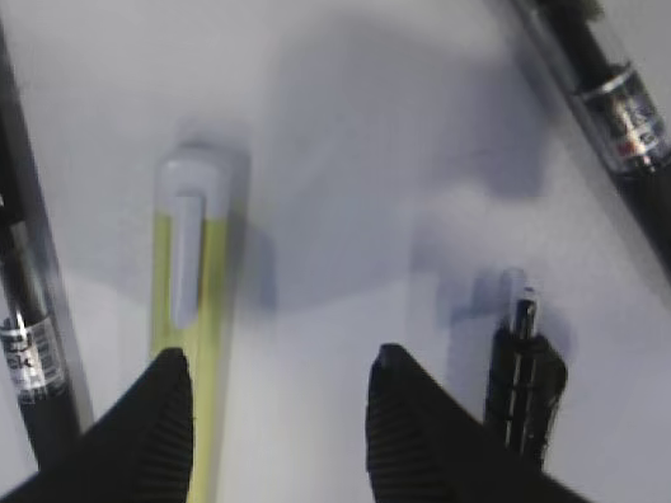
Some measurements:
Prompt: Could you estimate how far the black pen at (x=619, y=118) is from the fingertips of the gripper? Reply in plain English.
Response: Straight-line range from the fingertips to the black pen at (x=619, y=118): 78 mm.

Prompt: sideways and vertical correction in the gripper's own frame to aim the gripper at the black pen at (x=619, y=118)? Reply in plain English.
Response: To line the gripper up with the black pen at (x=619, y=118) in its own frame, it should move 63 mm right and 45 mm up.

